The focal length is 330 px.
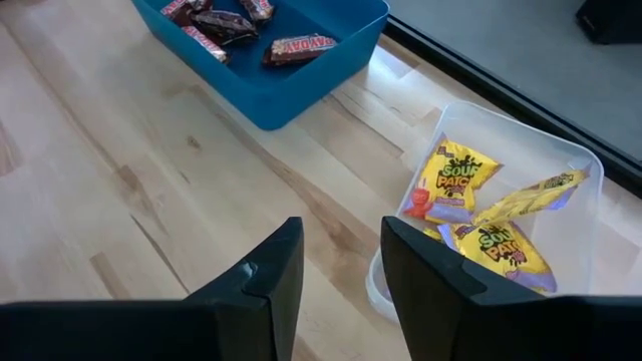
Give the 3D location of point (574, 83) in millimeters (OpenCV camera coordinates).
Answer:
(1287, -479, 1639)

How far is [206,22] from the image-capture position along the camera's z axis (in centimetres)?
38.4

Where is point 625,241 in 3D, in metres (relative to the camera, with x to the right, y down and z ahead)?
(0.273, 0.056, 0.289)

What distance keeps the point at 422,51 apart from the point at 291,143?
0.686 ft

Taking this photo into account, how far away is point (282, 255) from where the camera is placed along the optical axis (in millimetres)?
77

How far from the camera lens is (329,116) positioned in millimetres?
350

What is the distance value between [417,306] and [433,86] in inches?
13.56

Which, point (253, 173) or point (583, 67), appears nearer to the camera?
point (253, 173)

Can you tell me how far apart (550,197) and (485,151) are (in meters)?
0.070

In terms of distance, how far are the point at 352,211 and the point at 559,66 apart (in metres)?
1.958

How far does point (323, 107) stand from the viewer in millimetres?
356

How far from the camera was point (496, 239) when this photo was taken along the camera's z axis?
252 mm

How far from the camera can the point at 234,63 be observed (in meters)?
0.384

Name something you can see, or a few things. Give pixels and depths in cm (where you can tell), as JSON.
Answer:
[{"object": "clear tray", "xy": [581, 159]}, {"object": "blue tray", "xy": [331, 60], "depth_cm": 31.5}]

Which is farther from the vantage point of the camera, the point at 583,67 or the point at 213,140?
the point at 583,67

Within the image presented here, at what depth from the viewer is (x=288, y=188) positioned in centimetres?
30.5

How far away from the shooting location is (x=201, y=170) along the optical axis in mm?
311

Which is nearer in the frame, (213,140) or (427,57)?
(213,140)
